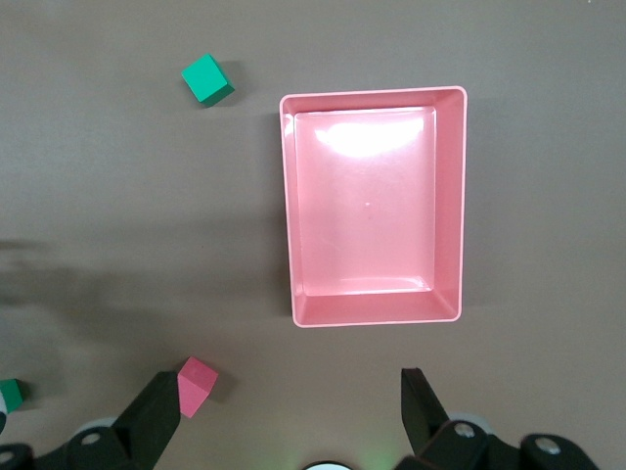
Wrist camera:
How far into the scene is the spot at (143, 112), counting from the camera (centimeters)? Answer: The depth is 58.7cm.
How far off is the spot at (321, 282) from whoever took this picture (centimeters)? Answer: The camera is 63.8cm from the spot at (321, 282).
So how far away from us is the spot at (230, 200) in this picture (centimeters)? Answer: The camera is 61.4cm from the spot at (230, 200).
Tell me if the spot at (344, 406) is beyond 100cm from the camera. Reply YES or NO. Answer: NO
